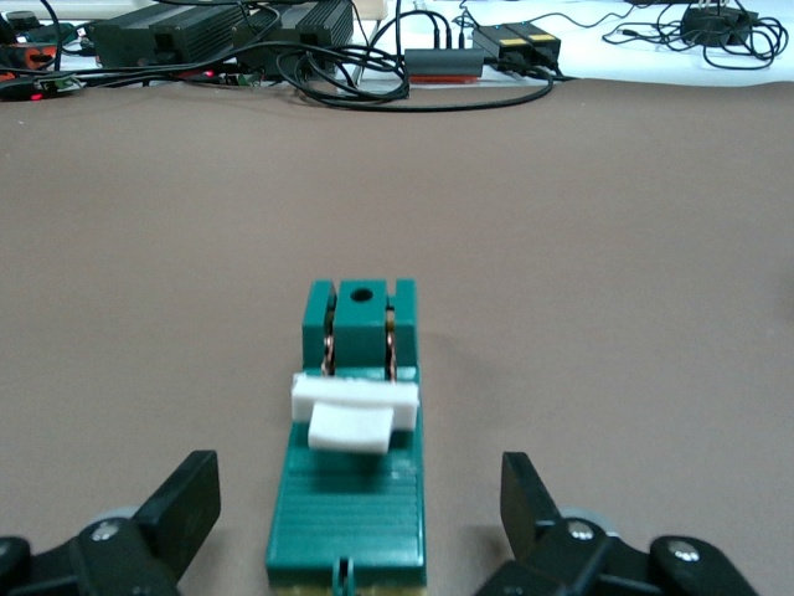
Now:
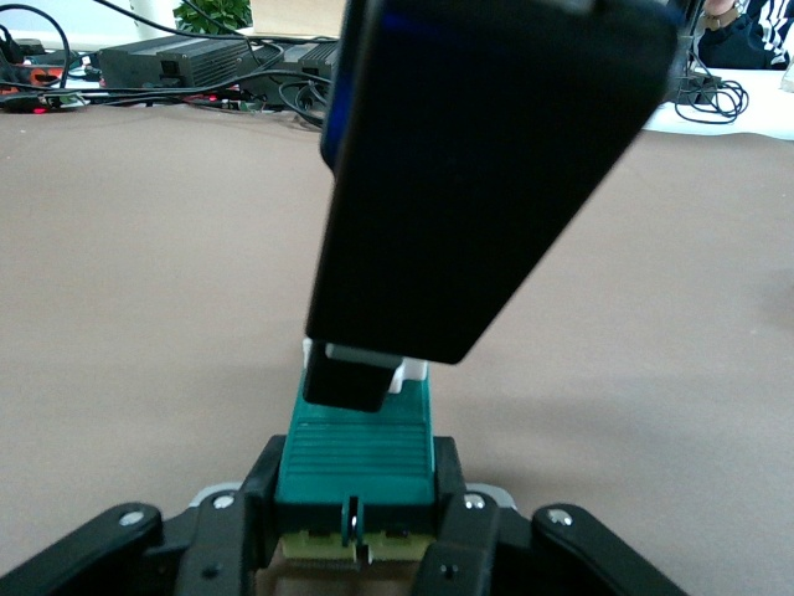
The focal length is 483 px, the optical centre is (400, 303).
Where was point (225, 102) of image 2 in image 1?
[222, 76]
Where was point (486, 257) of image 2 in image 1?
moved
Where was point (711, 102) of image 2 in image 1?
[745, 43]
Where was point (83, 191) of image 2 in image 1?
[82, 191]
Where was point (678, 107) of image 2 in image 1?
[706, 51]
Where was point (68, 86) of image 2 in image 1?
[64, 66]
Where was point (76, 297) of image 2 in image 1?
[77, 315]
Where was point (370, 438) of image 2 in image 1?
[357, 491]
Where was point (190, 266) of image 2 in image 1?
[188, 274]
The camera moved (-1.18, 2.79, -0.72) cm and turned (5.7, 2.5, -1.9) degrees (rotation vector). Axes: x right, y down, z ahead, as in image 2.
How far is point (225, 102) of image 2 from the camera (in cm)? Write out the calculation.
Match in image 1: (222, 76)
Lens distortion: small
With the camera's turn undone = (222, 76) rotated by (-5.7, -2.5, 1.9) degrees = (212, 123)
Shift in y = 123 - 102 = 21 px
Pixels from centre = 123 - 303 = -180 px
Depth = (focal length · move down - pixels from centre · move ahead) / shift = (483 · 2.79 - (-180) · (-0.72)) / 21 = (1347.57 - 129.6) / 21 = 1217.97 / 21 = 58.0 cm
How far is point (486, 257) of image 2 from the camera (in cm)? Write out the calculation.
Match in image 1: it moved, so can't triangulate
Estimated depth ≈ 8.9 cm
